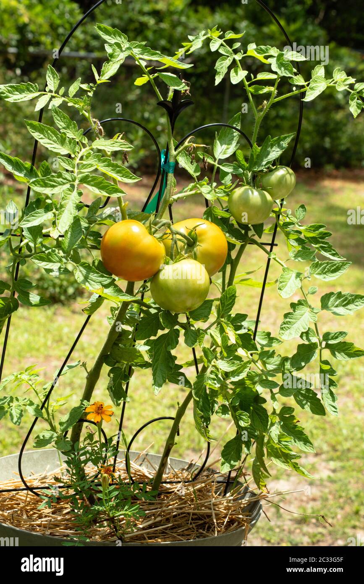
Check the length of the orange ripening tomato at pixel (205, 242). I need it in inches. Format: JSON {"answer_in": 2.9}
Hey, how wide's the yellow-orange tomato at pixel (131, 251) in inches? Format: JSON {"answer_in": 2.9}
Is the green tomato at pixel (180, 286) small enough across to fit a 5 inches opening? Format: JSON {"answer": true}
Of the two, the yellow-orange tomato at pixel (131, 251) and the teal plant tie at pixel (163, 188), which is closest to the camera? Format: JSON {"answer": "yellow-orange tomato"}
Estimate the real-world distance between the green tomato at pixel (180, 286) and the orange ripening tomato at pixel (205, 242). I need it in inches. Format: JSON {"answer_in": 3.1}
